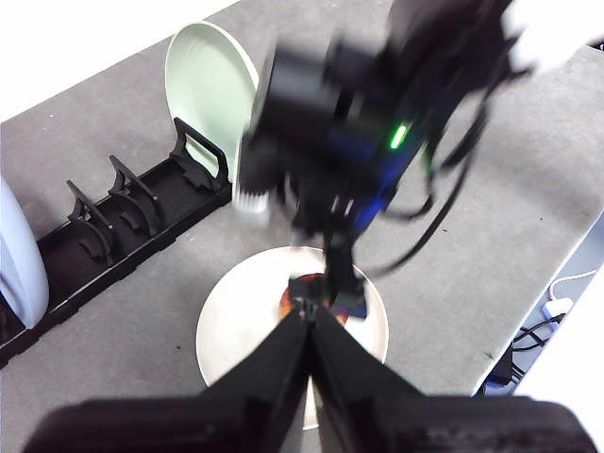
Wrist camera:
Operator: The plate at 236,325 — depth? Measure in inches. Leave out the unit.
Robot: 18.8
Operator: is the camera less than 40 inches away from the rack at 113,236
Robot: Yes
Operator: Is the gap between the camera and the surface at 95,103 smaller than 20 inches?
Robot: No
Operator: What's the straight distance from the plate at 236,325 over to the surface at 186,314? Measure in inches. Leave out the unit.
Robot: 2.5
Operator: Give me the difference in range between the surface at 519,276 and the surface at 277,139, the first being farther. Measure in inches. Leave out the unit.
Robot: 9.5
Operator: Find the real distance, not the image one, between the surface at 397,266 and the surface at 447,388. Measure in inches. Leave out the unit.
Robot: 5.6
Operator: In this picture, how far from the camera is the surface at 447,388? Measure in inches. Leave out the unit.
Robot: 17.1
